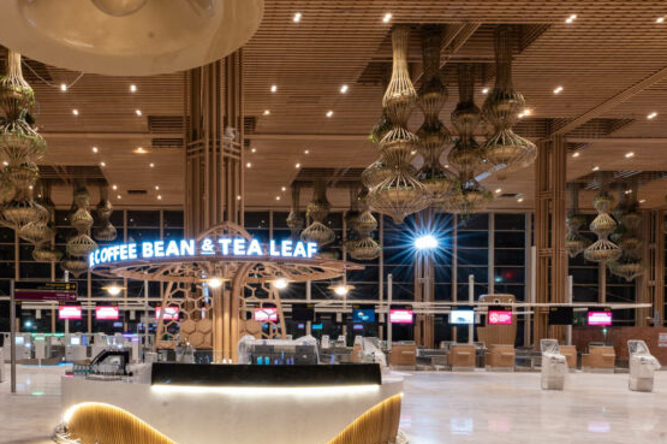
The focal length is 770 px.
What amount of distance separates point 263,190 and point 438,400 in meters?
19.2

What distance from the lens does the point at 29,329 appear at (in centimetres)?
3410

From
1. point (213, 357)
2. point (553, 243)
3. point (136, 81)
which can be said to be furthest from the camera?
point (553, 243)

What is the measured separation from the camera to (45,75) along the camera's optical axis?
52.4ft

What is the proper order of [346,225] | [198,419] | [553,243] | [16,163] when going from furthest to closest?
[346,225], [553,243], [16,163], [198,419]

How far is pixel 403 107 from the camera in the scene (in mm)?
14029

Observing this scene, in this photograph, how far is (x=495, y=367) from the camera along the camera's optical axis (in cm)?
2092

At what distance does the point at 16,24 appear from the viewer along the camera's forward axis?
6.90 ft

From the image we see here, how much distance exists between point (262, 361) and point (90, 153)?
17761 millimetres

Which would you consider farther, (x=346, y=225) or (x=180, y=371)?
(x=346, y=225)

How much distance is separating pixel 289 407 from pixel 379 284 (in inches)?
1116

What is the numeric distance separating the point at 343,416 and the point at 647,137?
18378 mm

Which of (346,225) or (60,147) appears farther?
(346,225)

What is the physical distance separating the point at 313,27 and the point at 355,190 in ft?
57.3

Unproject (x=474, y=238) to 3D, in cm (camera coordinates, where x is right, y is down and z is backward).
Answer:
(635, 72, -3623)

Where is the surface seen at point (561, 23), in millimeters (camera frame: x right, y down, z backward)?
(4001, -3512, -13866)

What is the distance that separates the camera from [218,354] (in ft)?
30.2

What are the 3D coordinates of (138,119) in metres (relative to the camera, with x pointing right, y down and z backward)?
(-5.14, -2.69, -19.87)

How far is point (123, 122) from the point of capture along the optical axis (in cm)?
2002

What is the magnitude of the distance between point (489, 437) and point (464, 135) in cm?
783

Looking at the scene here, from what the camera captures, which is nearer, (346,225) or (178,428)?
(178,428)

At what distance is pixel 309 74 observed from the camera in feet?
53.9

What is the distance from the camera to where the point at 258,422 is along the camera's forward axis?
7.25m
